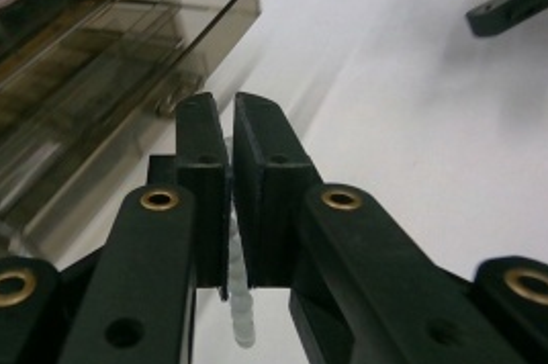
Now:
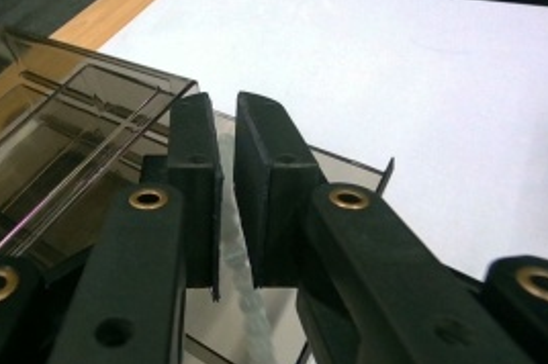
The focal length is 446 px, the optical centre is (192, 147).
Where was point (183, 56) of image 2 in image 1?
hidden
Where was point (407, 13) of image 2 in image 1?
out of view
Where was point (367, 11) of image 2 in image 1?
out of view
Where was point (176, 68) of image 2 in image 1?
hidden
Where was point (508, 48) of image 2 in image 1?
out of view
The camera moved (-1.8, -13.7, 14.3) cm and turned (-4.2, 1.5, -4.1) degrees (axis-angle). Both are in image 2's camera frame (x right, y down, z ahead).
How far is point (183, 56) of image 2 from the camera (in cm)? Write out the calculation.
Same point in image 1: hidden, so can't triangulate
Depth ≈ 37.7 cm
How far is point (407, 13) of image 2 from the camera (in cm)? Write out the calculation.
Same point in image 1: out of view, so can't triangulate
Depth ≈ 36.0 cm
